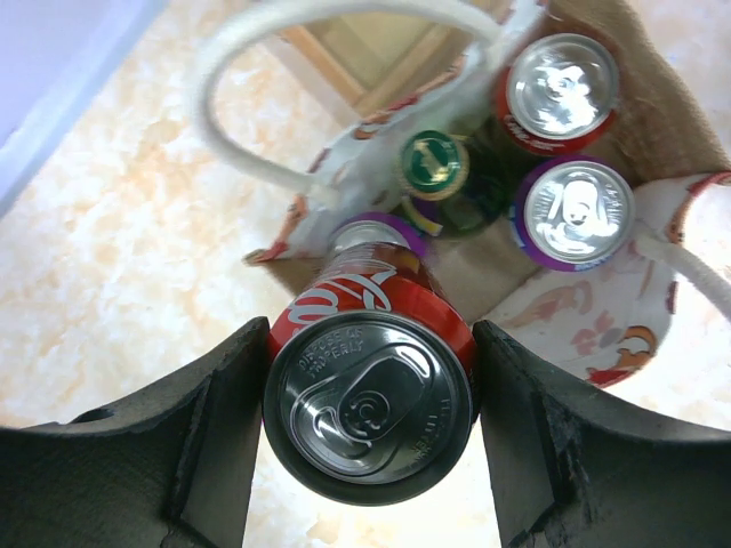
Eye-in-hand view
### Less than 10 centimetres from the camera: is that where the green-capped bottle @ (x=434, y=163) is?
no

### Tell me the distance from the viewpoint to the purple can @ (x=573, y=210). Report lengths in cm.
23.4 centimetres

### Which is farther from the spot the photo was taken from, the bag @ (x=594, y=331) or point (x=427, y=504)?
point (x=427, y=504)

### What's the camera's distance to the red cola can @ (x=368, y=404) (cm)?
11.3 centimetres

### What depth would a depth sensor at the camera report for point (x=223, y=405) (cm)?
9.6 centimetres

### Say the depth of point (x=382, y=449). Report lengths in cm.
11.4 centimetres

